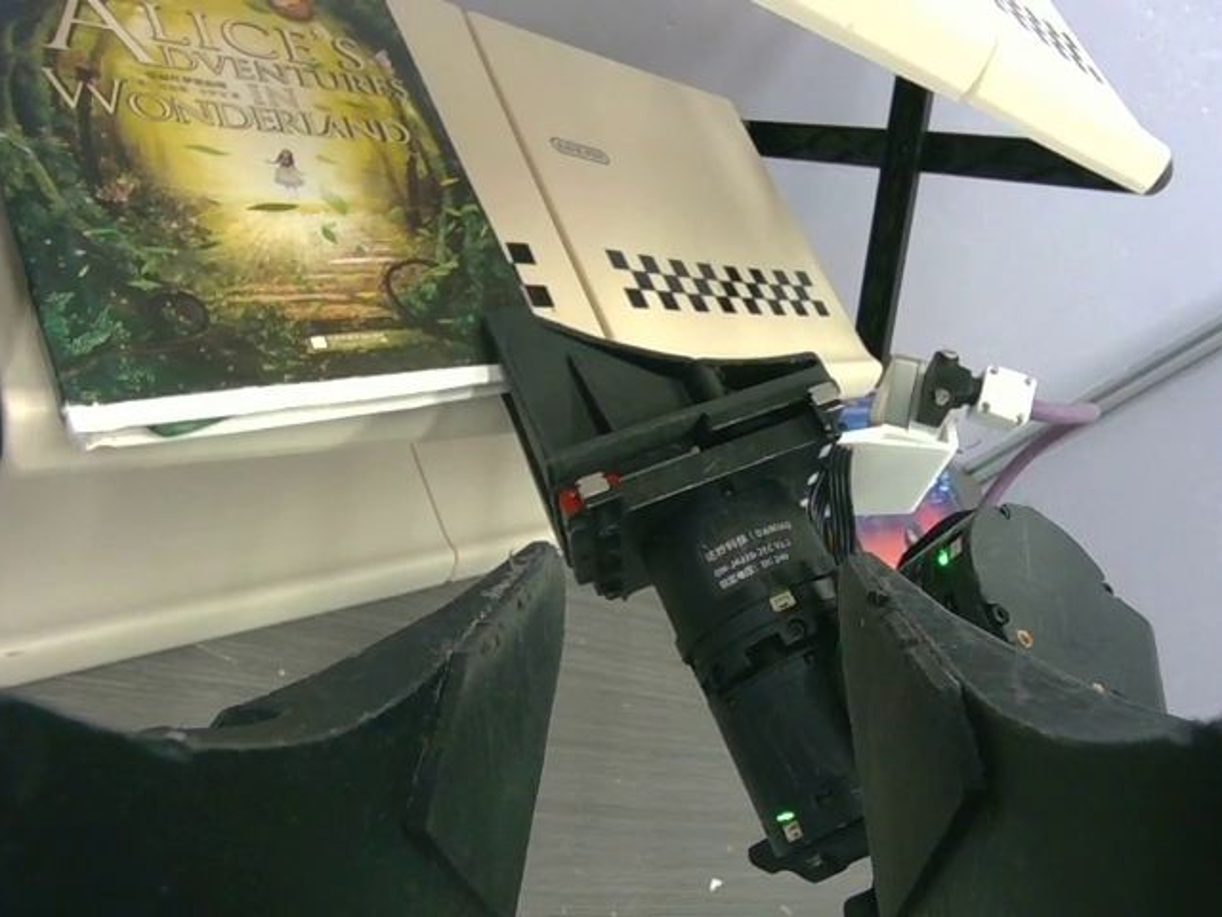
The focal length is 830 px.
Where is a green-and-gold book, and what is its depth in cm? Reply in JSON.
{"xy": [270, 268], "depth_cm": 26.2}
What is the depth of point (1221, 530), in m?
0.881
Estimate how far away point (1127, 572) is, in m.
0.945
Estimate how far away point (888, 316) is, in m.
0.553
